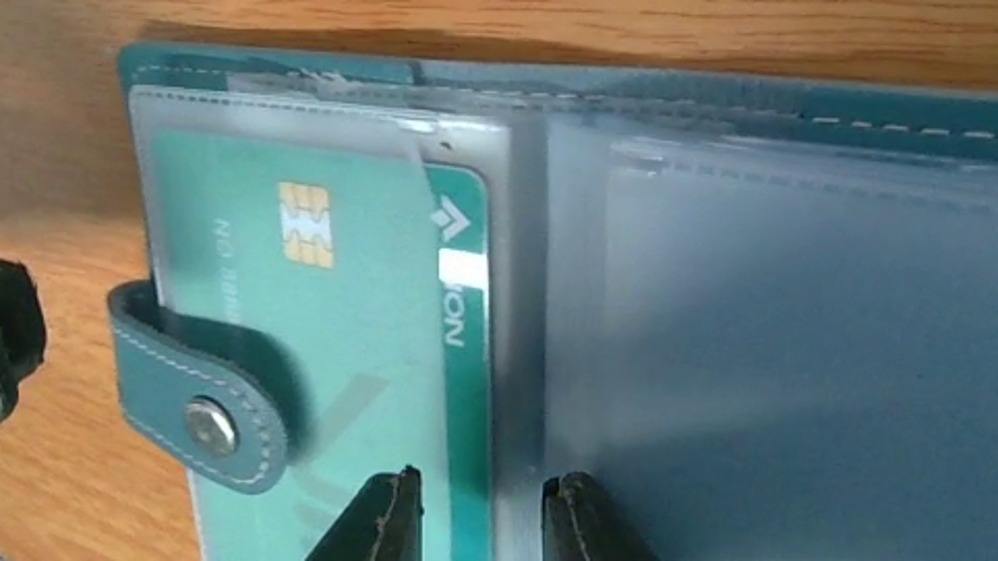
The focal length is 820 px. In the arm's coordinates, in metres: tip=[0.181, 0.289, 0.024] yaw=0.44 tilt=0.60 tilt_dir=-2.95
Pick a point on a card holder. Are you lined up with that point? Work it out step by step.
Card holder: at (829, 321)
Where the gripper would land, going straight down: (494, 504)
Offset right in the image: about 0.034 m
Offset up in the image: about 0.032 m
Image right, in the arm's axes = (cos(yaw), sin(yaw)) = (cos(0.44), sin(0.44)) = (0.905, 0.426)
Image up, in the arm's axes = (-sin(yaw), cos(yaw)) = (-0.426, 0.905)
Move = offset right * image right + offset up * image up = 0.034 * (0.905, 0.426) + 0.032 * (-0.426, 0.905) = (0.017, 0.043) m
New position = tip + move = (0.181, 0.289) + (0.017, 0.043) = (0.198, 0.332) m
Distance to move = sqrt(0.017^2 + 0.043^2) = 0.046 m
Lined up (within 0.02 m)? 0.046 >= 0.02, so no
